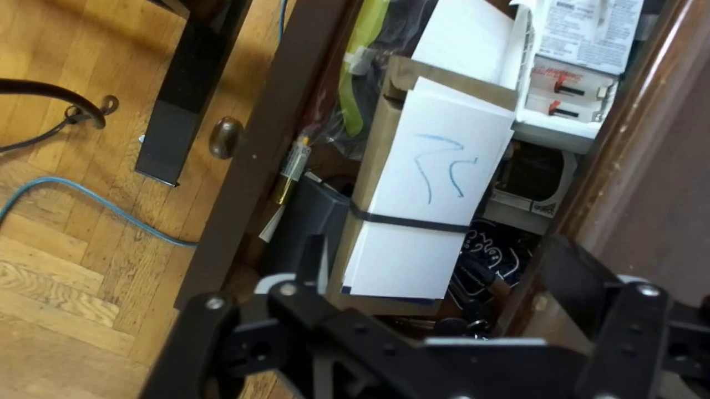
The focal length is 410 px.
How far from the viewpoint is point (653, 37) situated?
168 mm

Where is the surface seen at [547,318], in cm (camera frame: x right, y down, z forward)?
(7.9, 4.9, 17.0)

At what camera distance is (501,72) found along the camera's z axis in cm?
26.0

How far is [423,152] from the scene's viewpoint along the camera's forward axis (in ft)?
0.774

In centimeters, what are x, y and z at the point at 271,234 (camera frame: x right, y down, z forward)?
(-6.0, 2.3, 28.5)

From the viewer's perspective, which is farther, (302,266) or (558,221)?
(558,221)

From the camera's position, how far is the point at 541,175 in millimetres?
290

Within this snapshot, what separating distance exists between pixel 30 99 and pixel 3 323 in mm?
465

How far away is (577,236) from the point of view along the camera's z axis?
6.58 inches

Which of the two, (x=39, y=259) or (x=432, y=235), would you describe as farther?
(x=39, y=259)

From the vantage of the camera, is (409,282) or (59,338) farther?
(59,338)

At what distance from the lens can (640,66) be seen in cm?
16.7

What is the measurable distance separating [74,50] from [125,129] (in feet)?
0.552

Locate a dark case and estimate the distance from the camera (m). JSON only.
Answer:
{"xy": [308, 221], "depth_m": 0.261}

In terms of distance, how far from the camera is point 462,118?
9.20 inches

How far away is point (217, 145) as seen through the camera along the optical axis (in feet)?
0.814

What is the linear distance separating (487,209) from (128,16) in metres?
0.789

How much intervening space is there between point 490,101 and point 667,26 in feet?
0.299

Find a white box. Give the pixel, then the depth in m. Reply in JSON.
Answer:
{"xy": [566, 95], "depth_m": 0.258}
